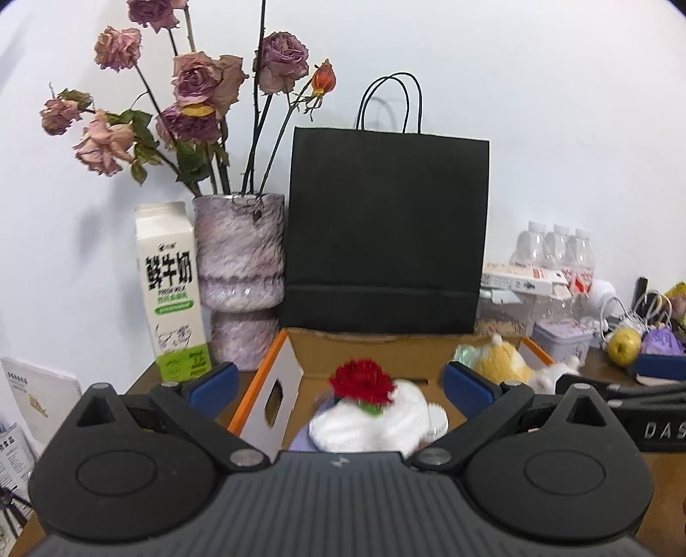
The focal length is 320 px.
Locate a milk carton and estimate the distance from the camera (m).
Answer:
(169, 287), 0.347 m

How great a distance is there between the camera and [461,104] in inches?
17.36

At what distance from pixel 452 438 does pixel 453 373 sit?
6.2 centimetres

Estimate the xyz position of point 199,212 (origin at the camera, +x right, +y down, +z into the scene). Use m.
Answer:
(-0.177, -0.092, 0.366)

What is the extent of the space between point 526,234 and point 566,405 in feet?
1.660

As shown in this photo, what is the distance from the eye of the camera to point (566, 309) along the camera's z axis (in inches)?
19.13

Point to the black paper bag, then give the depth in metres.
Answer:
[386, 231], 0.385 metres

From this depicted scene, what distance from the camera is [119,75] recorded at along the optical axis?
1.301 ft

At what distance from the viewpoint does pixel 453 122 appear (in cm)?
45.0

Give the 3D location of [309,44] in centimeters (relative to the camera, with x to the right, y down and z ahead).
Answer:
(-5.1, -39.4, 41.0)

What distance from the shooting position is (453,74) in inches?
16.77

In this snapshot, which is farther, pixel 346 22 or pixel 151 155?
pixel 346 22

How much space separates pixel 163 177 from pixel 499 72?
61.5cm

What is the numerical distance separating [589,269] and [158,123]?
748 millimetres

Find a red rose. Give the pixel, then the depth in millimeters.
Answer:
(362, 381), 257 millimeters

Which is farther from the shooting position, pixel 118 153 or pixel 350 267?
pixel 350 267

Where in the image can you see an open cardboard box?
[377,355]

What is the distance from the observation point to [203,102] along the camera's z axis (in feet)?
0.830

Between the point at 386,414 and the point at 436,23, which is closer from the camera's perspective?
the point at 386,414

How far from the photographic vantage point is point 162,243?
1.087ft

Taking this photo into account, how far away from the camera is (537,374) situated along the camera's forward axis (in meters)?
0.267
